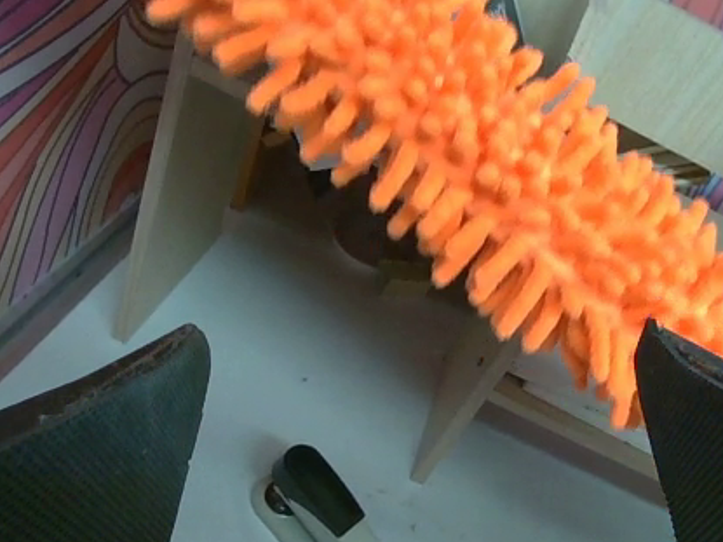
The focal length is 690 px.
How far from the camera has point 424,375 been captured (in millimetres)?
621

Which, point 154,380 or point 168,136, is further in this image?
point 168,136

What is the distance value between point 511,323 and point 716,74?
296 mm

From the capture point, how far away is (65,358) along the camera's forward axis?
1.689 feet

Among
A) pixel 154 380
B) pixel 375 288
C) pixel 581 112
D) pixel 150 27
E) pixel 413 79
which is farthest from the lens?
pixel 375 288

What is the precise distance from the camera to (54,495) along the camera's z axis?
0.093 m

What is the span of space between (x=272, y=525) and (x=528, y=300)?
0.992ft

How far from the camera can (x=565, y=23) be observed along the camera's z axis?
1.418 feet

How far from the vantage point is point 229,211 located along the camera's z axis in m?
0.690

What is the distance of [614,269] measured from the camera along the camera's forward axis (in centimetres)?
24.0

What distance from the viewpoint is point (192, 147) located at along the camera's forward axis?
0.459m

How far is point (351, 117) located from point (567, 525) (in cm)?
44.8

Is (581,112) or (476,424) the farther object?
(476,424)

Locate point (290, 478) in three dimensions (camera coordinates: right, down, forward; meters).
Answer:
(-0.044, 0.131, 0.442)

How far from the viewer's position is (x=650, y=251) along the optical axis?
0.805 feet

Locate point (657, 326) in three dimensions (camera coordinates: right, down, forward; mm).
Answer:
(61, 12, 136)

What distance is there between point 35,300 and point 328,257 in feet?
0.854

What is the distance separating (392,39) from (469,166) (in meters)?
0.051

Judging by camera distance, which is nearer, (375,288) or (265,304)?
(265,304)

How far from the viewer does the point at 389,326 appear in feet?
2.136

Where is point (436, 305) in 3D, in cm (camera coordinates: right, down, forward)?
(7.7, 3.5, 69.4)

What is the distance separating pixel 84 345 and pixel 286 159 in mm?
343

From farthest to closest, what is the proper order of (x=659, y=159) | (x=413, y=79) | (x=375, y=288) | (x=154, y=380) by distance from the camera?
(x=375, y=288) → (x=659, y=159) → (x=413, y=79) → (x=154, y=380)
